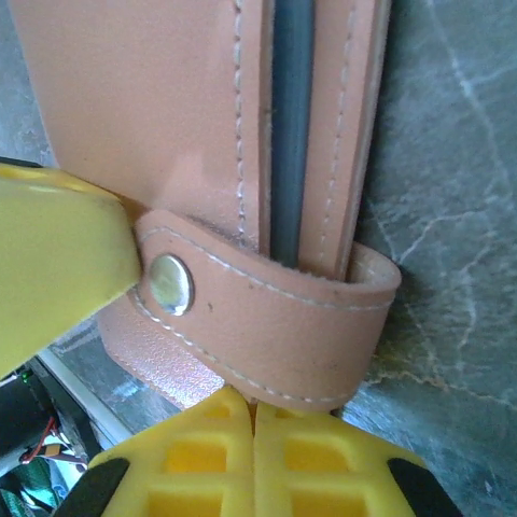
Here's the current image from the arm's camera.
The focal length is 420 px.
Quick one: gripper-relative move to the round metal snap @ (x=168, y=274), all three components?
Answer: left 0.015m / up 0.040m / back 0.009m
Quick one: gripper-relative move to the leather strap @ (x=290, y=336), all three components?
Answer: right 0.004m / up 0.037m / back 0.022m
